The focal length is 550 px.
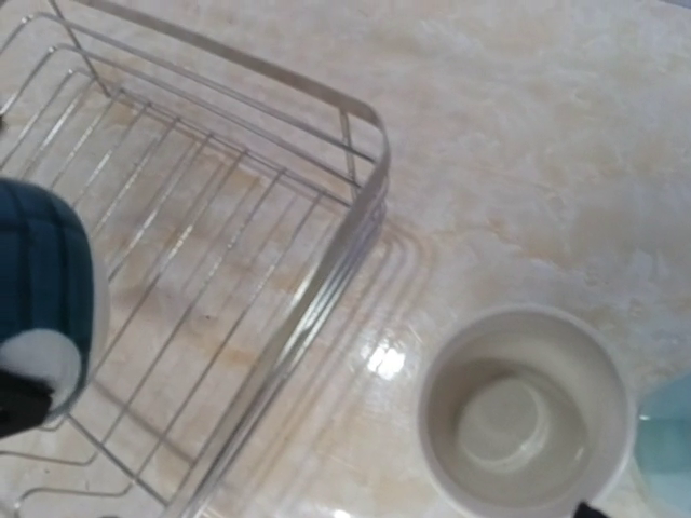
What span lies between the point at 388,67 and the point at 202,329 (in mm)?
211

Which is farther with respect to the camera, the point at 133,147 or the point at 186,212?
the point at 133,147

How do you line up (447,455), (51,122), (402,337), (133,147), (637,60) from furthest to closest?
1. (51,122)
2. (133,147)
3. (637,60)
4. (402,337)
5. (447,455)

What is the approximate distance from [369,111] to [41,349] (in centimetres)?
15.9

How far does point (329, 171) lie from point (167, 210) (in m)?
0.112

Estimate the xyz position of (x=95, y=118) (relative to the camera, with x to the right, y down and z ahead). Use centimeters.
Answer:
(-19.0, -11.0, 40.0)

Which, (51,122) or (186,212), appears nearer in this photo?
(186,212)

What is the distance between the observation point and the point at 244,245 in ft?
1.116

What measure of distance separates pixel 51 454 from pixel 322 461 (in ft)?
0.594

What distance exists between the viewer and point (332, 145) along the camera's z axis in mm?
348

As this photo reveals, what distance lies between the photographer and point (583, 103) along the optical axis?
32.5cm

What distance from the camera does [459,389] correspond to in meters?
0.287

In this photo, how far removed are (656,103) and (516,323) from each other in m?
0.215

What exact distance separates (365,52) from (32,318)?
27.9 centimetres

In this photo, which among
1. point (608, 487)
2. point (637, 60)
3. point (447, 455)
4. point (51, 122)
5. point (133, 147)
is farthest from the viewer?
point (51, 122)

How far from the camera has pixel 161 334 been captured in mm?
332

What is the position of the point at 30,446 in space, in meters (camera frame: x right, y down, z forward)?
(-0.205, 0.124, 0.326)

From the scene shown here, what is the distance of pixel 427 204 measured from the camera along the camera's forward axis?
0.325 meters

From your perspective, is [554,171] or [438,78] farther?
[438,78]

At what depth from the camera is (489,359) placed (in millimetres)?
290

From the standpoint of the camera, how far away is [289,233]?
33.6cm

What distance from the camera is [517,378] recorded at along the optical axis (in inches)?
11.18

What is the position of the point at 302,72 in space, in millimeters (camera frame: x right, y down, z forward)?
(-26, -131, 374)
